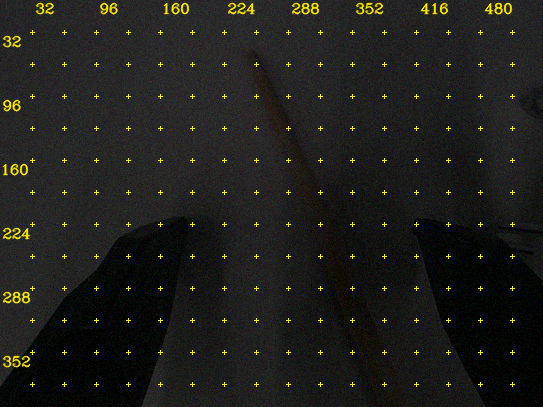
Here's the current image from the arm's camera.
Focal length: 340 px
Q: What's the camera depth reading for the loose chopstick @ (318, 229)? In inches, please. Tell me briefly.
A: Somewhere near 4 inches.
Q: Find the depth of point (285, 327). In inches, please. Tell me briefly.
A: 4 inches.
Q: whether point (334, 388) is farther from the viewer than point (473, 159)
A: no
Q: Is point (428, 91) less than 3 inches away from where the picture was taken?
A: no
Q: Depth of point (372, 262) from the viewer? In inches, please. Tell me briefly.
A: Depth: 4 inches.
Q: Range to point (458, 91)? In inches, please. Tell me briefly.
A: Approximately 5 inches.
